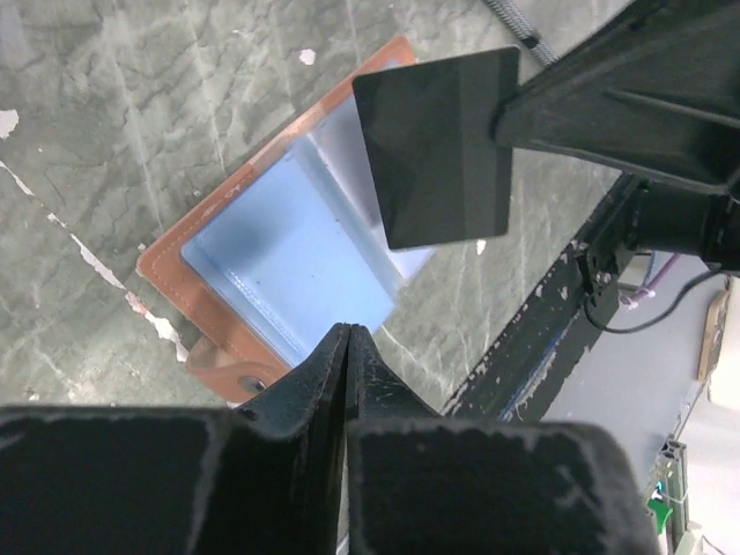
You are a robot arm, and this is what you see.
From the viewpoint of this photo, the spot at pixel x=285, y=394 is 8.8 centimetres away.
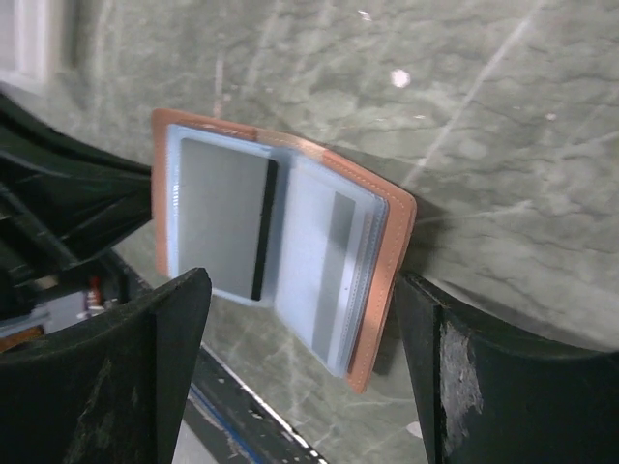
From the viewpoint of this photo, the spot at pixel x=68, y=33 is 34.9 centimetres away.
